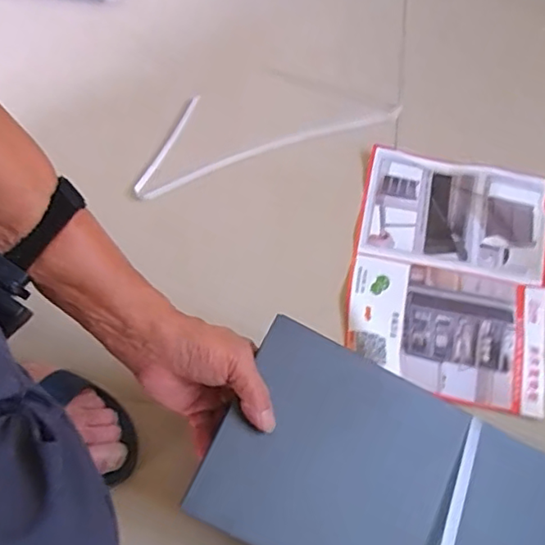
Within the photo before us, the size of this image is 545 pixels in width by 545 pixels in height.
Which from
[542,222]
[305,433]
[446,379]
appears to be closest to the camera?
[305,433]

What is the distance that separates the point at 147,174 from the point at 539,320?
451 mm

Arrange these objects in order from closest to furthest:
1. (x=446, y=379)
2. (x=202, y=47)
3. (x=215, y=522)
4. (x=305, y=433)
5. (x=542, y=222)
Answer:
(x=215, y=522), (x=305, y=433), (x=446, y=379), (x=542, y=222), (x=202, y=47)

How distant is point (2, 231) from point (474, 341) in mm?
438

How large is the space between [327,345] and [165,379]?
13.6 cm

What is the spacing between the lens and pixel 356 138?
2.276 ft

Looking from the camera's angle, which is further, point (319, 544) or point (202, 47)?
point (202, 47)

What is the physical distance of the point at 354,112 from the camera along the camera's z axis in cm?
71.4

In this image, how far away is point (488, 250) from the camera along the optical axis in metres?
0.627

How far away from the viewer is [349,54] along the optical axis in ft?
2.479

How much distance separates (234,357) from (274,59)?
1.456 feet

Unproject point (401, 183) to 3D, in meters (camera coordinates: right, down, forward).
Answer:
(0.148, -0.101, 0.668)

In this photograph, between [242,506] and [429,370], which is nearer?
[242,506]

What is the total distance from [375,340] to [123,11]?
0.547 meters

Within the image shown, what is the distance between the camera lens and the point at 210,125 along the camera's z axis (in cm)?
70.4

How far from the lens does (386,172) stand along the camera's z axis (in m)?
0.670

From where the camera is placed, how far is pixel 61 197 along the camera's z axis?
0.427 meters

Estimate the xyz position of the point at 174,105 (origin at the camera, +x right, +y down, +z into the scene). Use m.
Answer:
(-0.117, -0.200, 0.725)

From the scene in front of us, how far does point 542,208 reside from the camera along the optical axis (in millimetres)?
622

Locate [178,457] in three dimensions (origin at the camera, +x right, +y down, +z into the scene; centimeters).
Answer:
(-8.7, 17.1, 52.9)

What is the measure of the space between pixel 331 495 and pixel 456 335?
224 millimetres

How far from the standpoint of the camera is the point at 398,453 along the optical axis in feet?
1.517
